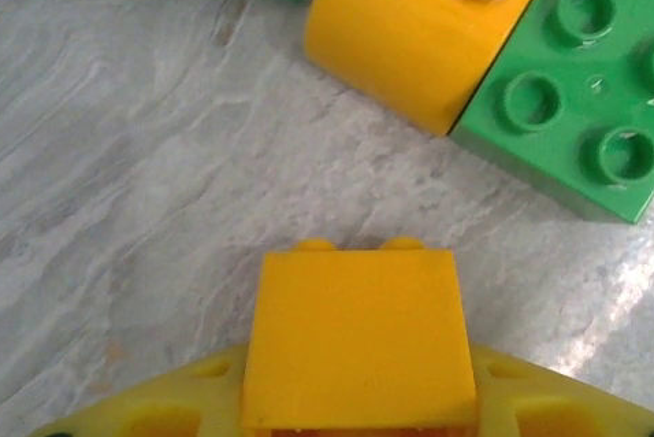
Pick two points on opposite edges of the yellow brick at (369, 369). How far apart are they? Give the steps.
True size ≈ 3.1 cm
Endpoints: (246, 369), (471, 369)
Apparent size = 471 − 246 = 225 px
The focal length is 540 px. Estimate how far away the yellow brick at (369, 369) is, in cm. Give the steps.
Distance from the camera = focal length × true size ÷ apparent size = 540 × 3.1 ÷ 225 = 7.4 cm
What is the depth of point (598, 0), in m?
0.083
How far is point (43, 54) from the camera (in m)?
0.112
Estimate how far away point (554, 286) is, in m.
0.101
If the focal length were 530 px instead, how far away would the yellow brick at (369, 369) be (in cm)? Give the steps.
Distance from the camera = focal length × true size ÷ apparent size = 530 × 3.1 ÷ 225 = 7.3 cm
